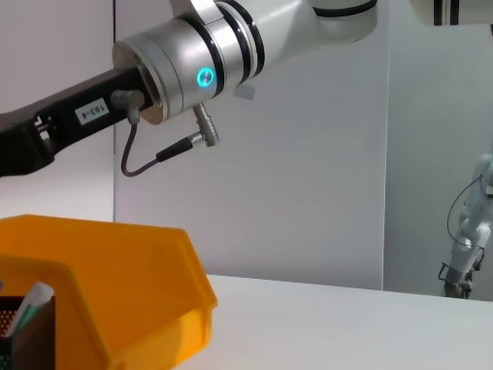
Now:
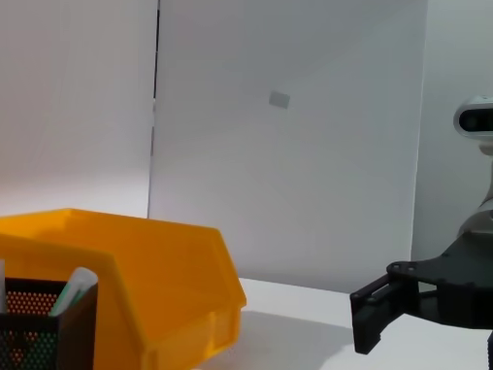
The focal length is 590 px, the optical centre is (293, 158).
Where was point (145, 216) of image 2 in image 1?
[110, 219]
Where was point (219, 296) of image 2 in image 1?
[189, 299]
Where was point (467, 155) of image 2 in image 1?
[436, 138]
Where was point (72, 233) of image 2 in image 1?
[31, 241]
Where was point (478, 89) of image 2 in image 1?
[445, 72]
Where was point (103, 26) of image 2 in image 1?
[55, 23]
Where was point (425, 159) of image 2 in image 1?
[395, 144]
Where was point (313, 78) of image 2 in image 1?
[278, 68]
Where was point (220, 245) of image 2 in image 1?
[187, 246]
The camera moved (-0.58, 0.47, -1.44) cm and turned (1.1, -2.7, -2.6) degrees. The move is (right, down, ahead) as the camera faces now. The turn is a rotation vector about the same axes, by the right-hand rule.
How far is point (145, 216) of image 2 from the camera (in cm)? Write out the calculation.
In image 1: (110, 219)
Lens distortion: small
Corrected for the turn = (110, 219) rotated by (-1.1, 2.7, 2.6) degrees = (137, 222)
Parallax in x = 137 - 145 = -8 px, too small to triangulate
Estimated depth ~ 90.2 cm
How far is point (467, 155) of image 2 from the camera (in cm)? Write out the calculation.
In image 1: (436, 138)
Lens distortion: small
Corrected for the turn = (436, 138) rotated by (-1.1, 2.7, 2.6) degrees = (466, 156)
Parallax in x = 466 - 467 = -1 px, too small to triangulate
Estimated depth ~ 263.3 cm
